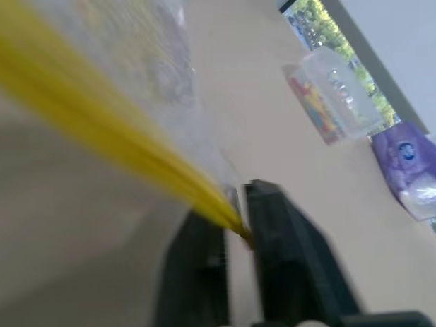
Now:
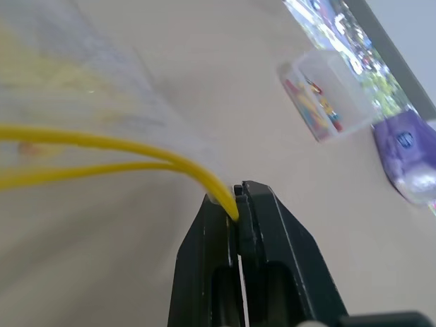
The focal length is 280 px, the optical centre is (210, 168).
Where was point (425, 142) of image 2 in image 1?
[426, 153]
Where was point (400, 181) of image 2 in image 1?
[404, 193]
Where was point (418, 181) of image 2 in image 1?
[422, 192]
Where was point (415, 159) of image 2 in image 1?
[418, 170]
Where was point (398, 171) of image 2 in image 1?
[402, 183]
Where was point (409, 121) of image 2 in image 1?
[409, 133]
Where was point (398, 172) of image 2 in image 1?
[402, 184]
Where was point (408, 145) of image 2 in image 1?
[410, 157]
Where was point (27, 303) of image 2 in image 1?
out of view
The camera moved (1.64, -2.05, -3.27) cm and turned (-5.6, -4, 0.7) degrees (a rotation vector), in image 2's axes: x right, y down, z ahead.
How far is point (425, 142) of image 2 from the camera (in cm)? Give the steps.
Same point in image 1: (426, 153)
Lens distortion: small
With the camera's turn undone = (426, 153) rotated by (5.6, 4, -0.7) degrees = (461, 121)
Shift in x = 461 − 425 = 36 px
Pixels from centre = 461 − 210 = 251 px
Depth = (focal length × move right − pixels from centre × move ahead) ÷ shift = (280 × 1.64 − 251 × (-3.27)) ÷ 36 = (459.2 − (-820.77)) ÷ 36 = 1279.97 ÷ 36 = 35.6 cm
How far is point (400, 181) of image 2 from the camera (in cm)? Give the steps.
Same point in image 1: (404, 193)
Lens distortion: small
With the camera's turn undone = (404, 193) rotated by (5.6, 4, -0.7) degrees = (434, 164)
Shift in x = 434 − 400 = 34 px
Pixels from centre = 434 − 210 = 224 px
Depth = (focal length × move right − pixels from centre × move ahead) ÷ shift = (280 × 1.64 − 224 × (-3.27)) ÷ 34 = (459.2 − (-732.48)) ÷ 34 = 1191.68 ÷ 34 = 35.0 cm
